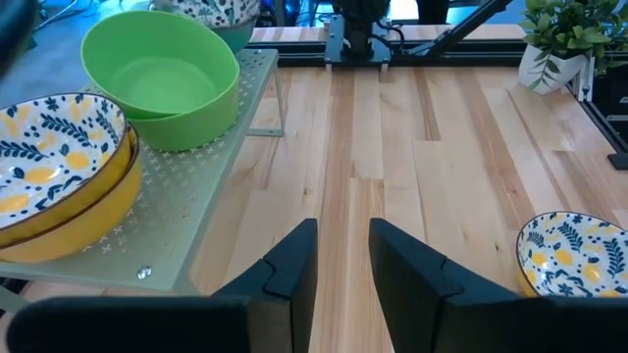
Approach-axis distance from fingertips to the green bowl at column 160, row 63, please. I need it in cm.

22.5

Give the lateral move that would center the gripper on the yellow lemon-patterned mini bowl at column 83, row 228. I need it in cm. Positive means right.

-14.8

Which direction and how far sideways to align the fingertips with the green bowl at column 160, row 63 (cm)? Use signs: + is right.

-16.1

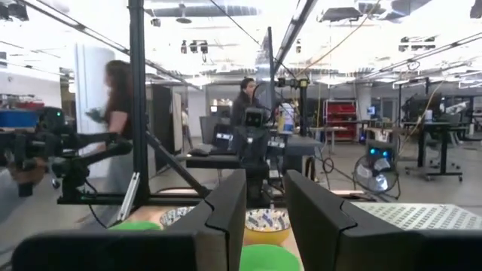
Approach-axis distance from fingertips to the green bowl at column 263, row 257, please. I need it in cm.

24.5

